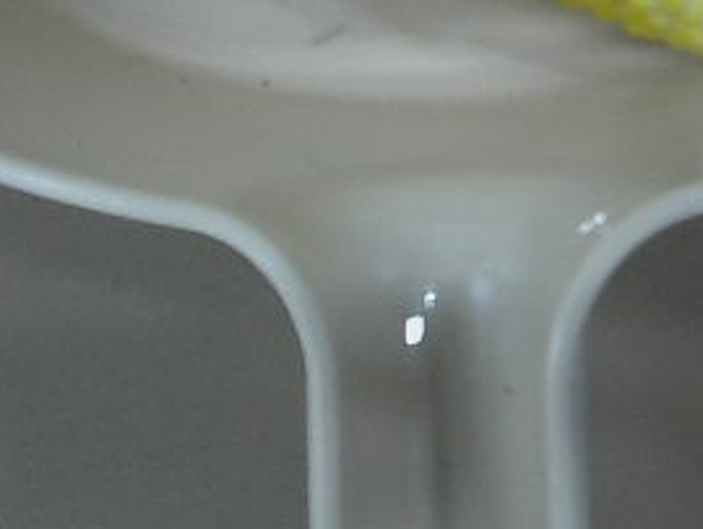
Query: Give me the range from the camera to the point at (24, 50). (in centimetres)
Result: 18.1 cm
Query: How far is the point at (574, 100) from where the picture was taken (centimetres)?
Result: 17.3 cm
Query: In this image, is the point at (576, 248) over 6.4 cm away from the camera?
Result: Yes
